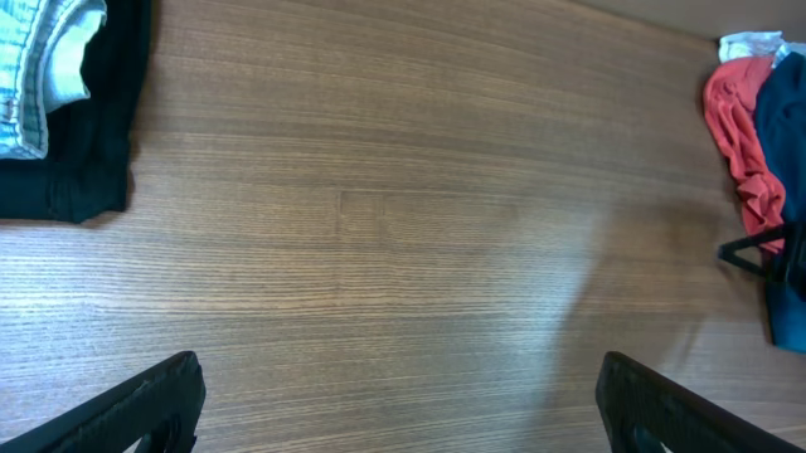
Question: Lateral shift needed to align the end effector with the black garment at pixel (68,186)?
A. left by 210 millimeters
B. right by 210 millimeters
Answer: A. left by 210 millimeters

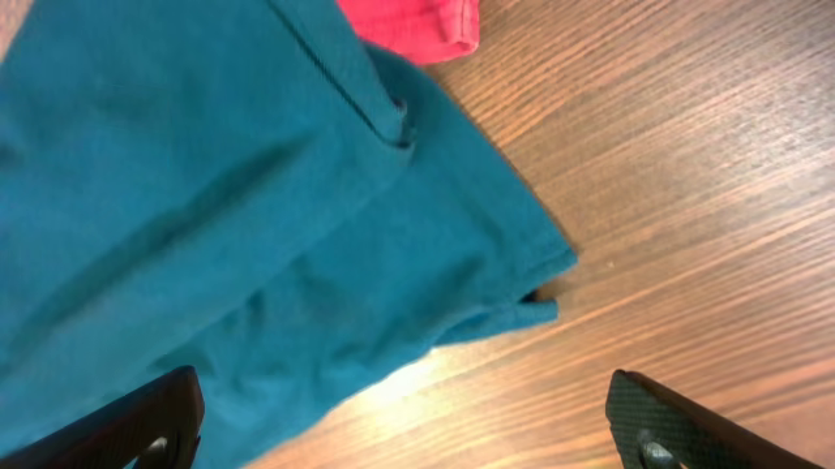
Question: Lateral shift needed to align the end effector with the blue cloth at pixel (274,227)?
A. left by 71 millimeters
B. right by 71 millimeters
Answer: A. left by 71 millimeters

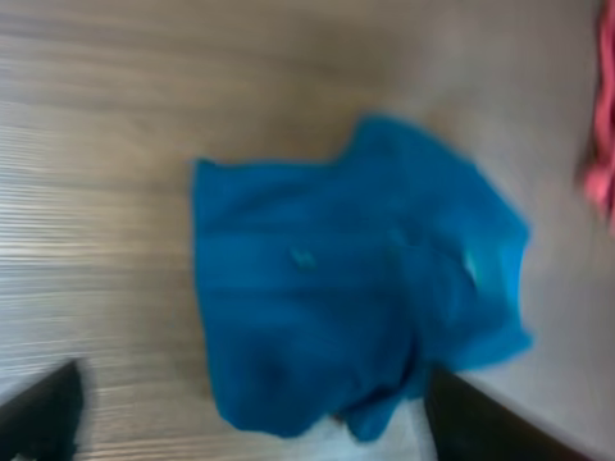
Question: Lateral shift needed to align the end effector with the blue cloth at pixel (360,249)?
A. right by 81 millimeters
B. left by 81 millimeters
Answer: A. right by 81 millimeters

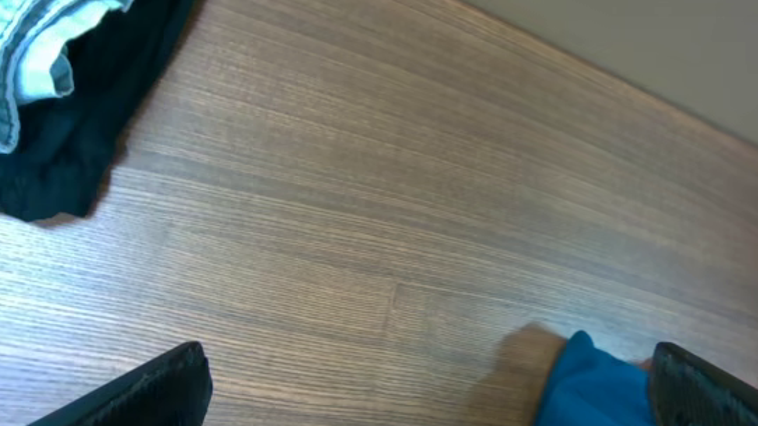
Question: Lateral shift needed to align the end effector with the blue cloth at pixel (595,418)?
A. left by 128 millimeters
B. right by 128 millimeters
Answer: B. right by 128 millimeters

